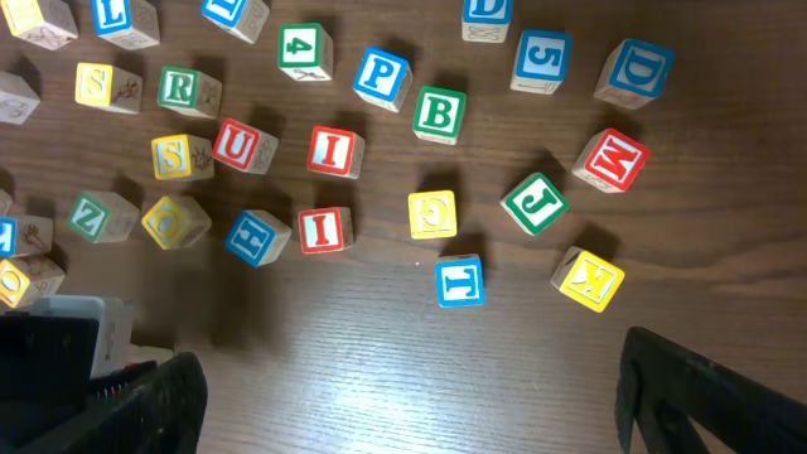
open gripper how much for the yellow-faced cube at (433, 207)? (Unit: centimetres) ~3.0 cm
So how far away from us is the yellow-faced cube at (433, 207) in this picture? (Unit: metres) ~0.269 m
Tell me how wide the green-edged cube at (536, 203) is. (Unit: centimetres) ~3.2 cm
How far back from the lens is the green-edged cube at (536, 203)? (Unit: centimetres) ~25.9 cm
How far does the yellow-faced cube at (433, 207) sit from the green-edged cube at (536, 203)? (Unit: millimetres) ~66 mm
